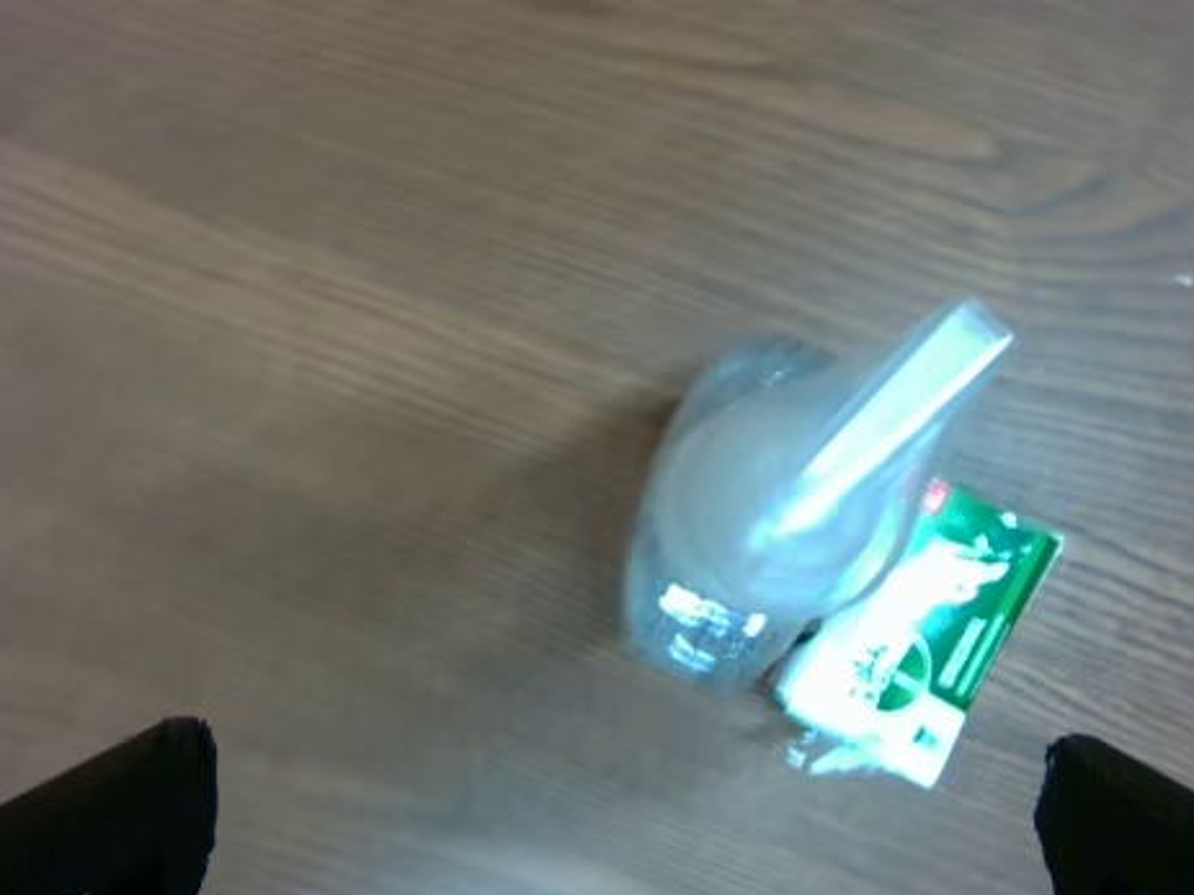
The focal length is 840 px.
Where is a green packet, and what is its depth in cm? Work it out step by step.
Pixel: (880, 682)
Endpoints: (832, 772), (981, 498)
Size in the image = √((981 - 832)² + (772 - 498)²) = 312 px
Physical size ≈ 10.3 cm
Depth = focal length · physical size / size in the image = 840 · 10.3 / 312 = 27.7 cm
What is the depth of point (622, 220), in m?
0.294
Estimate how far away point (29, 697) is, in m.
0.286
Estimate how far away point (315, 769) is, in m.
0.283
